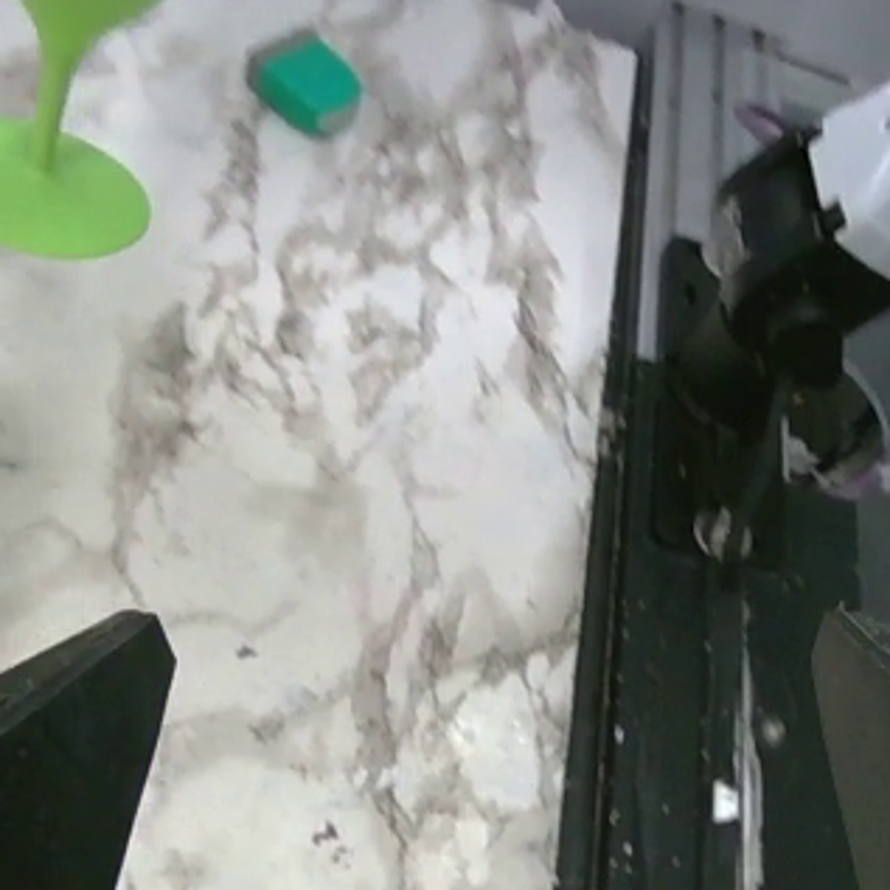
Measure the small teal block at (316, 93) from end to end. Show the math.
Physical span ≈ 5.7 cm
Edge pixels: (268, 45), (347, 124)
Apparent span = √((347 − 268)² + (124 − 45)²) = 112 px
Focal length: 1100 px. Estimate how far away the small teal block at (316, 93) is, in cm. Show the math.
Distance from the camera = focal length × physical span ÷ apparent span = 1100 × 5.7 ÷ 112 = 56.0 cm
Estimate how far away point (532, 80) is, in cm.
66.0
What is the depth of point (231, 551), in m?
0.458
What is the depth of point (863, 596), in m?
0.558
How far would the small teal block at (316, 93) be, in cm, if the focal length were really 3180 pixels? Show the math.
Distance from the camera = focal length × physical span ÷ apparent span = 3180 × 5.7 ÷ 112 = 161.8 cm
